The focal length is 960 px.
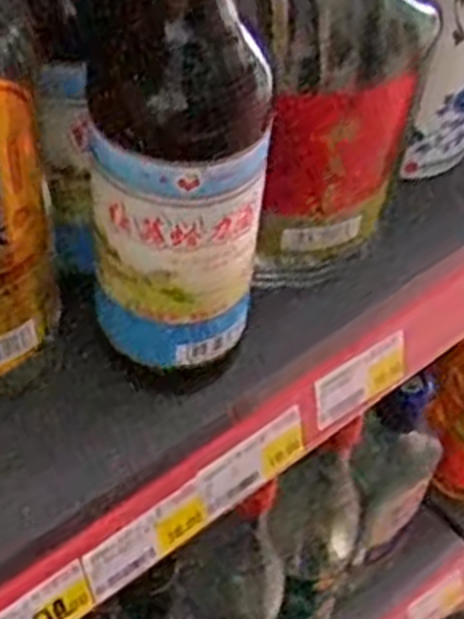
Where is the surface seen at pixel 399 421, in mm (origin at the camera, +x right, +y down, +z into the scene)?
(104, 70, 604)

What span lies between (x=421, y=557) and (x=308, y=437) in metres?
0.330

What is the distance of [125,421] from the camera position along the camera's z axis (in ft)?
1.371

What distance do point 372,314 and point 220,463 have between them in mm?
111

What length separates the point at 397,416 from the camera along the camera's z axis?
600 millimetres

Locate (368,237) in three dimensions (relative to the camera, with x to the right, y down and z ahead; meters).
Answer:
(0.065, -0.034, 0.456)

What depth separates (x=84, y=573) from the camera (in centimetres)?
39.2

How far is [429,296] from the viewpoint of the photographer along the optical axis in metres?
0.504

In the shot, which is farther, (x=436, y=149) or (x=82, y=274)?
(x=436, y=149)

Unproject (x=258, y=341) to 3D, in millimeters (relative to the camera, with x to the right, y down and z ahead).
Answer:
(12, 14, 433)

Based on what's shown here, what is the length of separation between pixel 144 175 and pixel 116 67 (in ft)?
0.123

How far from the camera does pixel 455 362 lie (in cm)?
71.6

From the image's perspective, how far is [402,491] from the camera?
2.114 ft

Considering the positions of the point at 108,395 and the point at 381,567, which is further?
the point at 381,567

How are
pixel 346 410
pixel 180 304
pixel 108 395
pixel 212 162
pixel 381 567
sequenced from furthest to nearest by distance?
1. pixel 381 567
2. pixel 346 410
3. pixel 108 395
4. pixel 180 304
5. pixel 212 162

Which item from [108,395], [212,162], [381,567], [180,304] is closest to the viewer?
[212,162]

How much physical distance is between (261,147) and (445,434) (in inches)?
18.79

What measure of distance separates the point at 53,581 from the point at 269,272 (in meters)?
0.162

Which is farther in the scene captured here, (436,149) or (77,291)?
(436,149)

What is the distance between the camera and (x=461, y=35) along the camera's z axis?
0.451 meters

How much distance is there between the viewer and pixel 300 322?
448 mm

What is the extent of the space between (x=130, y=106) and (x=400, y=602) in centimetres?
52.8

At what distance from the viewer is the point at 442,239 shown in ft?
1.677
